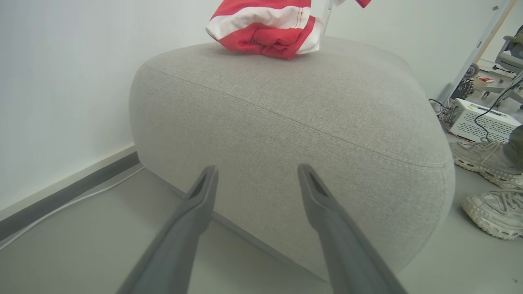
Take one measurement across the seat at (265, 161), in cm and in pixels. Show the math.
Actual size ~ 52.1 cm
Edge pixels: (145, 168), (450, 152)
Size in the image = sqrt((450 - 145)**2 + (168 - 152)**2) = 305 px
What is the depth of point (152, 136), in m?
0.369
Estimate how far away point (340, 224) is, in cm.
7.3
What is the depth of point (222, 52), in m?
0.364
